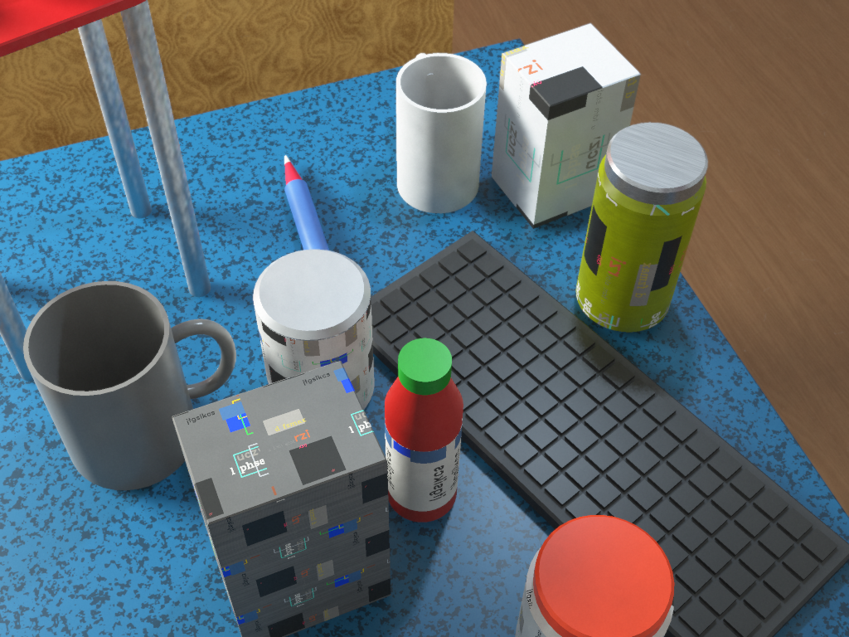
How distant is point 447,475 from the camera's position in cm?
67.4

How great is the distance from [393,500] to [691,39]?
1.886 meters

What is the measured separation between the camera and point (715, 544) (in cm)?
68.6

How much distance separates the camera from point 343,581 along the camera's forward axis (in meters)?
0.636

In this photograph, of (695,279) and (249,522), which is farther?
(695,279)

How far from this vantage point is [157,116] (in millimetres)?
683

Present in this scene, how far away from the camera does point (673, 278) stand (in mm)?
770

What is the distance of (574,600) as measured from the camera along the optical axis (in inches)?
22.48

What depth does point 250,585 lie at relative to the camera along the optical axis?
1.945 ft

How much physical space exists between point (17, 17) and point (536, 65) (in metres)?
0.365

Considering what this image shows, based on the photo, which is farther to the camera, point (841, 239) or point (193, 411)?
point (841, 239)

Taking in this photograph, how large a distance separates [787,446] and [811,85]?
1.704 meters

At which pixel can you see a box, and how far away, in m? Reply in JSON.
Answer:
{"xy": [292, 500], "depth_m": 0.542}

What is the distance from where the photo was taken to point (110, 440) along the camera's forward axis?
674 mm

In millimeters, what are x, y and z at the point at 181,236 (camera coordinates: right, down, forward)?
(-172, -58, 771)

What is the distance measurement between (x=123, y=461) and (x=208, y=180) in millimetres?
290

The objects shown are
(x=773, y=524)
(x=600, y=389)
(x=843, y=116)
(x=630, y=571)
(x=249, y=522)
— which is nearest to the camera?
(x=249, y=522)

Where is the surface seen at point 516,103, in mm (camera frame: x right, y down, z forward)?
(69, -160, 814)
